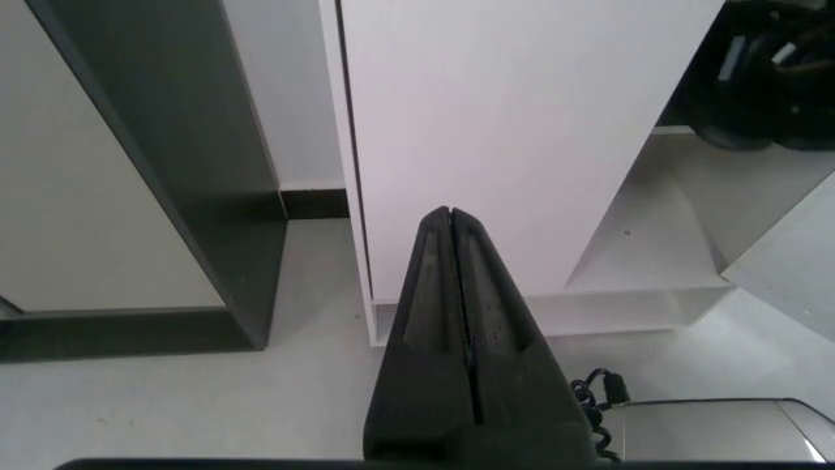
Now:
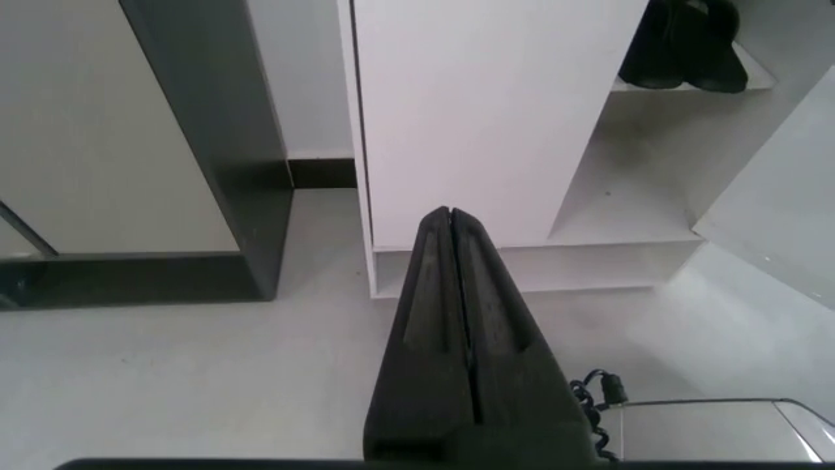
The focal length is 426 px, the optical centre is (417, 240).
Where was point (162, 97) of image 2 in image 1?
[126, 156]
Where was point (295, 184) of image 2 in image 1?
[289, 215]
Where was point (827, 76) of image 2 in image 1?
out of view
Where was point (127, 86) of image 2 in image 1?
[84, 146]
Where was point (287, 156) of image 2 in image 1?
[280, 187]
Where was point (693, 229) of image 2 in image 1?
[722, 274]
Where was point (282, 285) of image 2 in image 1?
[274, 331]
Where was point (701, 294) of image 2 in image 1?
[725, 337]
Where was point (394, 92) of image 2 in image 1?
[397, 148]
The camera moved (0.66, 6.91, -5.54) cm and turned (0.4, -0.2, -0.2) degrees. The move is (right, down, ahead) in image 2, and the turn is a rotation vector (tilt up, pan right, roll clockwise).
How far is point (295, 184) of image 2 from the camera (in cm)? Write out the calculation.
In image 1: (289, 215)
Lens distortion: small
Corrected for the turn = (289, 215) rotated by (-0.4, 0.2, 0.2) degrees = (291, 218)
Disparity in y = 218 - 184 = 34 px
Pixels from centre = 218 - 240 = -22 px
Depth = (focal length * move down - pixels from centre * move ahead) / disparity = (426 * 6.91 - (-22) * (-5.54)) / 34 = (2943.66 - 121.88) / 34 = 2821.78 / 34 = 83.0 cm
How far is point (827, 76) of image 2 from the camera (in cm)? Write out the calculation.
In image 1: out of view, so can't triangulate
Depth ≈ 42.9 cm
